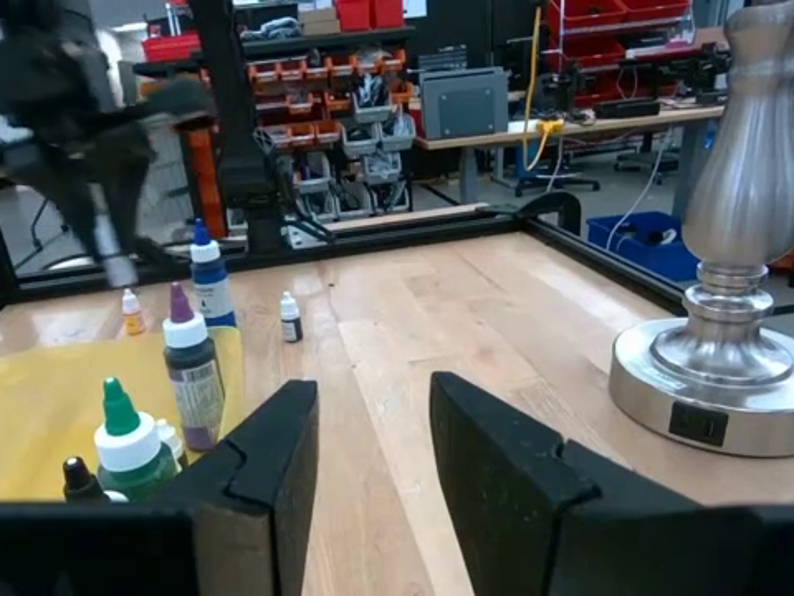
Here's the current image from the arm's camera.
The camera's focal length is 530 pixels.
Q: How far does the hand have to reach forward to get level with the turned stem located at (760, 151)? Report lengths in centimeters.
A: 20.7 cm
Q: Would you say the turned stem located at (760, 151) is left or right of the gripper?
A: Right
